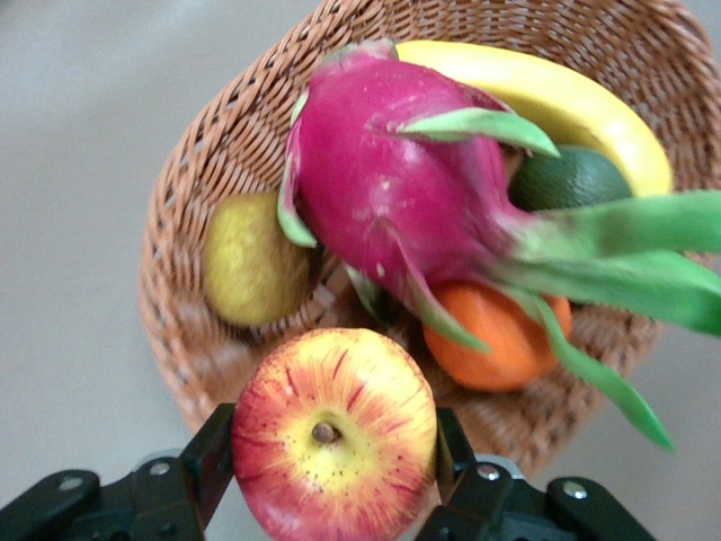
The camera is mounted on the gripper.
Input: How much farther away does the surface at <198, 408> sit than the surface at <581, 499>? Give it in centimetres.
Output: 9.3 cm
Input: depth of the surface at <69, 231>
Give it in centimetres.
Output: 26.2 cm
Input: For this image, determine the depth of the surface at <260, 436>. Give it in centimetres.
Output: 13.0 cm
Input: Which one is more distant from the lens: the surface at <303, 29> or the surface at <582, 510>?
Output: The surface at <303, 29>
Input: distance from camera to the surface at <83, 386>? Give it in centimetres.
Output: 25.1 cm
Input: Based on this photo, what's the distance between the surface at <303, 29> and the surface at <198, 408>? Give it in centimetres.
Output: 19.5 cm
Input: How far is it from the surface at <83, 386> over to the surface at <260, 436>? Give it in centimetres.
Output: 17.9 cm
